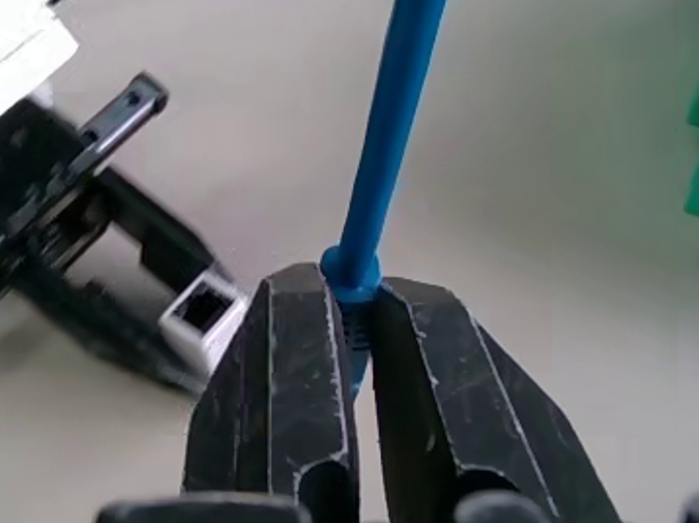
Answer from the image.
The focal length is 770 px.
* **shallower of the point at [12, 287] and the point at [555, 10]:** point at [12, 287]
* **depth at the point at [69, 430] (cm):** 23
* **distant one of the point at [370, 354], the point at [649, 272]:** point at [649, 272]
* **distant one of the point at [282, 289], the point at [434, 225]:** point at [434, 225]
